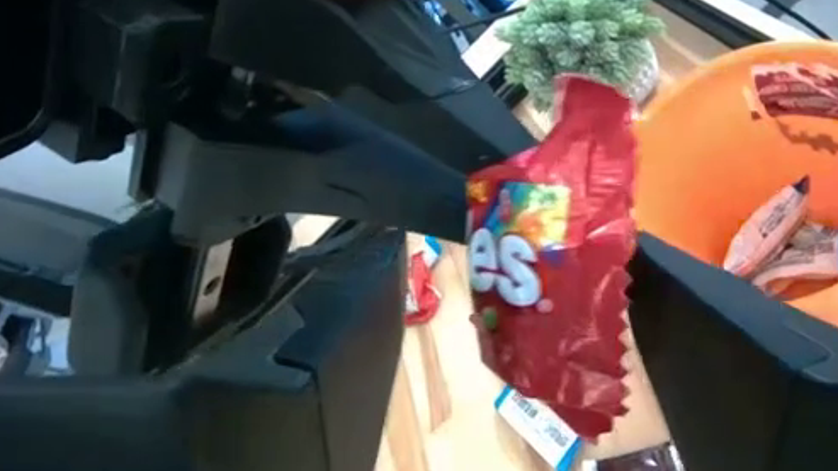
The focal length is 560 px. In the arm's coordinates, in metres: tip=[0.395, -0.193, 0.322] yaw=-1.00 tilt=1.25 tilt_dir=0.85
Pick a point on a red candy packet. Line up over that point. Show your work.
Red candy packet: at (549, 198)
Spot straight below the gripper: (530, 261)
Error right in the picture: about 0.017 m
Error up in the picture: about -0.005 m (measured in the arm's xy plane; from this camera angle, the point appears above the landing spot)
Picture right, in the arm's axes = (cos(yaw), sin(yaw)) = (cos(-1.00), sin(-1.00)) = (0.540, -0.841)
Picture up, in the arm's axes = (-sin(yaw), cos(yaw)) = (0.841, 0.540)
Move = error right * picture right + error up * picture up = 0.017 * (0.540, -0.841) + (-0.005) * (0.841, 0.540) = (0.005, -0.017) m
Target = tip + move = (0.395, -0.193) + (0.005, -0.017) = (0.400, -0.210) m
Distance to move = sqrt(0.005^2 + (-0.017)^2) = 0.018 m
Lined up before the move (within 0.02 m)? 0.018 < 0.02, so yes
